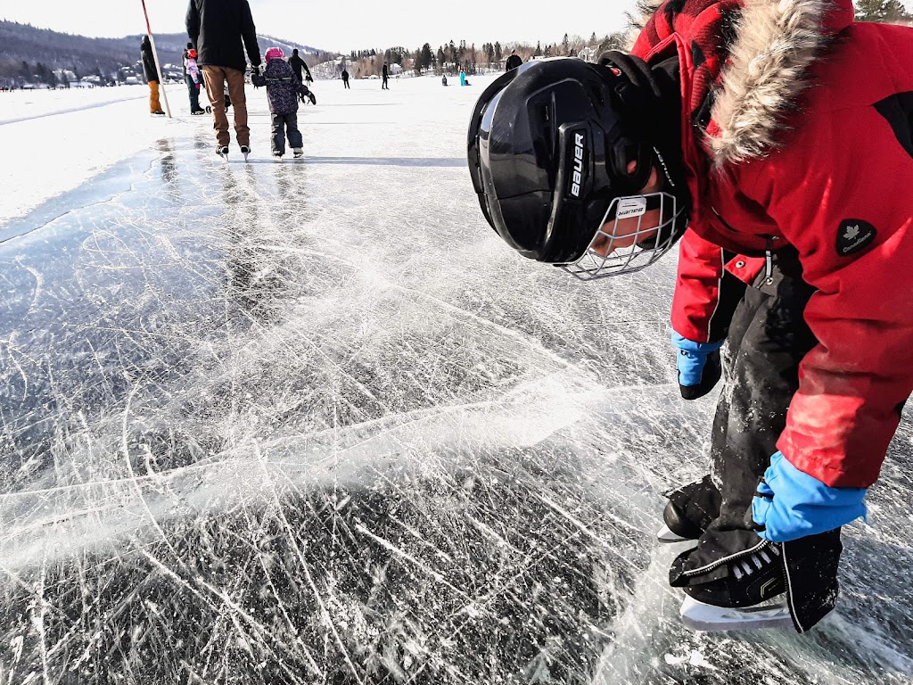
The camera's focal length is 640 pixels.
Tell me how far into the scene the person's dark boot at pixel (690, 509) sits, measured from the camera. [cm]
95.8

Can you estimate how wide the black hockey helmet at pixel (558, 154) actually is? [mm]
246

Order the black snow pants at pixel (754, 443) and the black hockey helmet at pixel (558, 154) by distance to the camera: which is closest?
black hockey helmet

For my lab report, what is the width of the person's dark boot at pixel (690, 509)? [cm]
7.8

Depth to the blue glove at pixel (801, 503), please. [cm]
73.5

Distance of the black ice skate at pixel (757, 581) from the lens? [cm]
84.4

